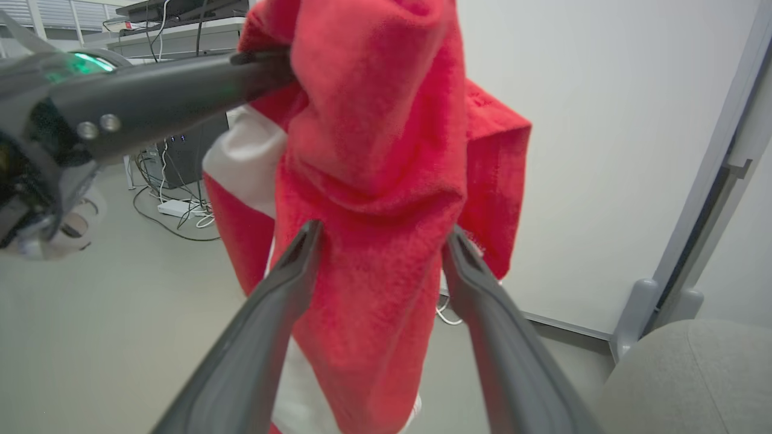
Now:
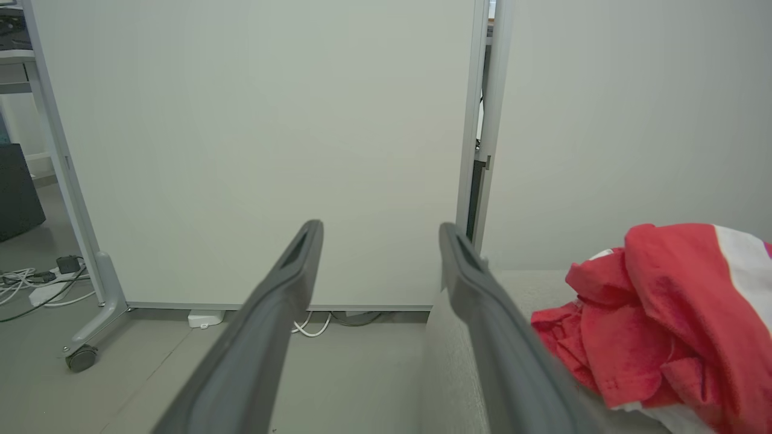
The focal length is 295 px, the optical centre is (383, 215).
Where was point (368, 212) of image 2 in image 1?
[547, 207]
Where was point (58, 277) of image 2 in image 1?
hidden
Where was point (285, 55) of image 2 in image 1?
[490, 14]
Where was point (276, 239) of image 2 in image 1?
hidden
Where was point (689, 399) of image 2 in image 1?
out of view
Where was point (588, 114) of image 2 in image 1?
out of view
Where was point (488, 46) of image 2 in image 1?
out of view
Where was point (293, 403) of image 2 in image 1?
[428, 388]
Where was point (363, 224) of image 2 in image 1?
[538, 220]
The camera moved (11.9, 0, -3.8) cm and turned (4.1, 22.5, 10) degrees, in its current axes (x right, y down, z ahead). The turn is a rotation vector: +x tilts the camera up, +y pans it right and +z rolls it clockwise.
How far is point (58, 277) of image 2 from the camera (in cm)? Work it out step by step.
In image 1: hidden, so can't triangulate
Depth by eye ≈ 105.5 cm
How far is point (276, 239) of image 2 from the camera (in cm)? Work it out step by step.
In image 1: hidden, so can't triangulate
Depth by eye ≈ 76.4 cm
